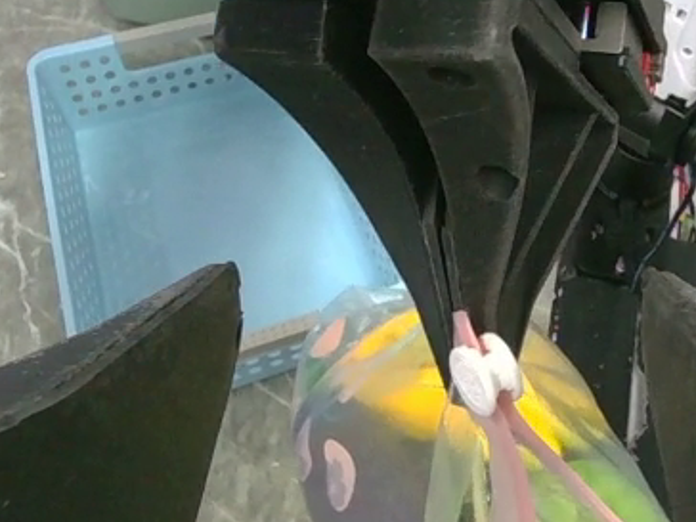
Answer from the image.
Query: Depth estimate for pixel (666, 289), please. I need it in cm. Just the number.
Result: 12.5
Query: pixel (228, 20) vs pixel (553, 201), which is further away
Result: pixel (553, 201)
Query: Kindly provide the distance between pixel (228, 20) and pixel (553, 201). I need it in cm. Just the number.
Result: 9.6
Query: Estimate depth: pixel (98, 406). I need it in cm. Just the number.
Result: 9.9
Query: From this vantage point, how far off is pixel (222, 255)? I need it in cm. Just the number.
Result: 64.6
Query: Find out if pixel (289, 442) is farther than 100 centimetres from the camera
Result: No.
